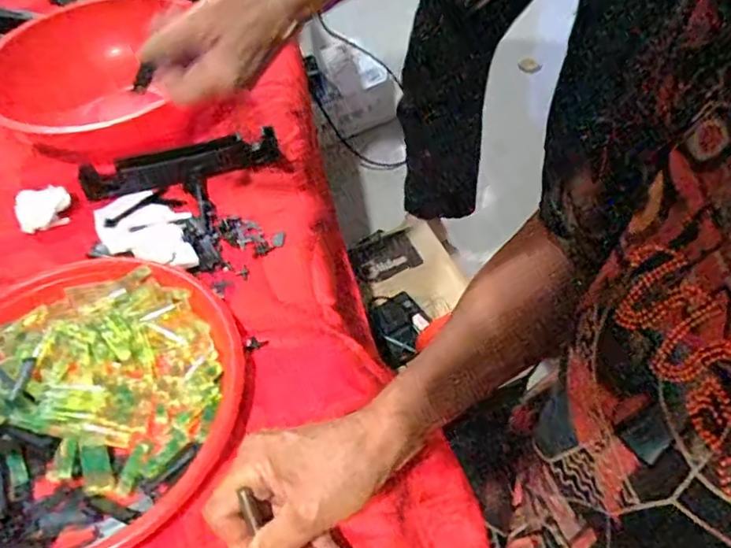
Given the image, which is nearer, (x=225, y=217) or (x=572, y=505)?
(x=572, y=505)

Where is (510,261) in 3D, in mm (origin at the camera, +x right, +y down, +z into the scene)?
(94, -8, 395)

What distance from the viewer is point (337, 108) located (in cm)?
135.2

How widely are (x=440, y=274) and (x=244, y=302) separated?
0.47m

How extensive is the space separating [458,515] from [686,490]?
233mm

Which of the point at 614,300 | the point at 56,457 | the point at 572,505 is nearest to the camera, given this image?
the point at 614,300

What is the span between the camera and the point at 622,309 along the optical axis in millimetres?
260

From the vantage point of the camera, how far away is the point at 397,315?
0.82m

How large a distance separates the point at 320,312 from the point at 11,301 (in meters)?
0.26

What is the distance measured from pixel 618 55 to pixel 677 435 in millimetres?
569

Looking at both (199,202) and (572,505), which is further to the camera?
(199,202)

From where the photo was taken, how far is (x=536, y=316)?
0.37m

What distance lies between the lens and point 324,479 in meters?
0.33

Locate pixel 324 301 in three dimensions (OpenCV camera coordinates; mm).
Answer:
(-34, 23, 517)

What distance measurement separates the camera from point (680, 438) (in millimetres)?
230

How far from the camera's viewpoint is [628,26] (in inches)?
26.03

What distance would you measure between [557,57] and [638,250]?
1.45 m

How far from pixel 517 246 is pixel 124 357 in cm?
31.3

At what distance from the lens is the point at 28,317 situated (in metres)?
0.51

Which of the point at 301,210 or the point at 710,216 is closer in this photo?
the point at 710,216

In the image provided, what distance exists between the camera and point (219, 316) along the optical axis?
504mm

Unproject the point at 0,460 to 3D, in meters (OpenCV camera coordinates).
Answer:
(-0.260, 0.133, 0.434)

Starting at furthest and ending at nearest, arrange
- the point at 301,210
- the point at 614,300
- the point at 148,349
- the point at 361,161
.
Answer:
1. the point at 361,161
2. the point at 301,210
3. the point at 148,349
4. the point at 614,300
